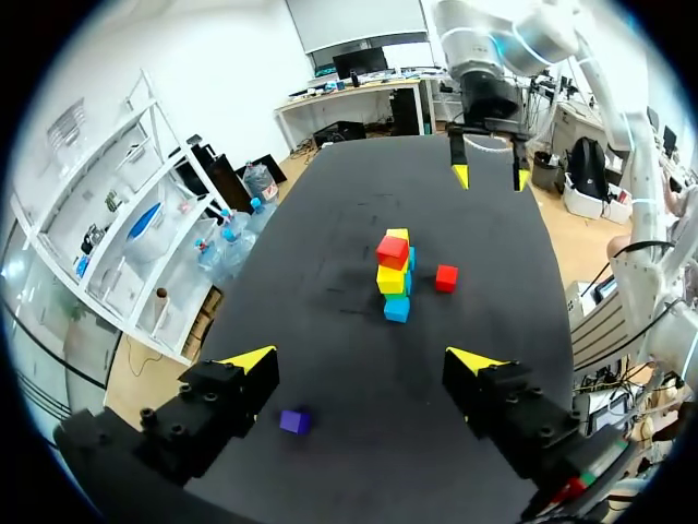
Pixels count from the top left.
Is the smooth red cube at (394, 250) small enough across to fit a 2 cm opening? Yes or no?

no

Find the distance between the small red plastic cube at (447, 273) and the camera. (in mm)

336 mm

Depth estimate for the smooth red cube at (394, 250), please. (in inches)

10.7 in

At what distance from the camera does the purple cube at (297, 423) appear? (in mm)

250 mm

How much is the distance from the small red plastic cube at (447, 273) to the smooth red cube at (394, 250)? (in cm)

11.7 cm

